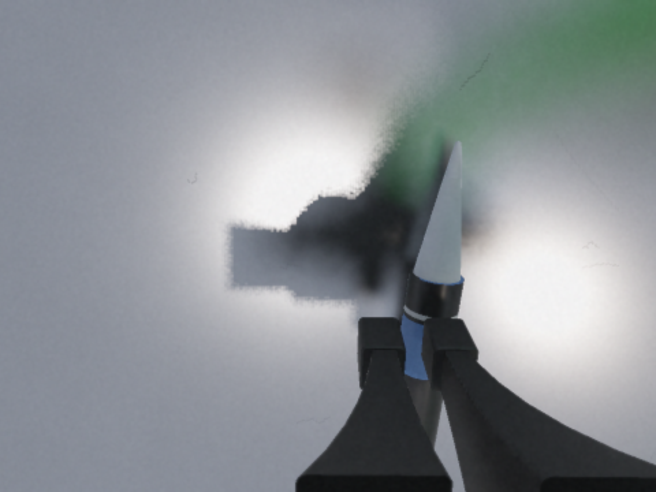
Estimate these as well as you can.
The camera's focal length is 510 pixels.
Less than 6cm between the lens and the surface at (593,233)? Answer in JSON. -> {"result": false}
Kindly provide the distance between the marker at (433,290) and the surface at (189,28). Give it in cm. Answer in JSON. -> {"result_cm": 9.5}
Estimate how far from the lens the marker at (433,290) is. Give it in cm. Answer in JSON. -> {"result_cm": 13.6}
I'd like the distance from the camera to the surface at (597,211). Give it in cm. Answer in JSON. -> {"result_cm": 14.3}
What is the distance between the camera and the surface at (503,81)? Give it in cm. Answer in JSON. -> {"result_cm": 13.5}
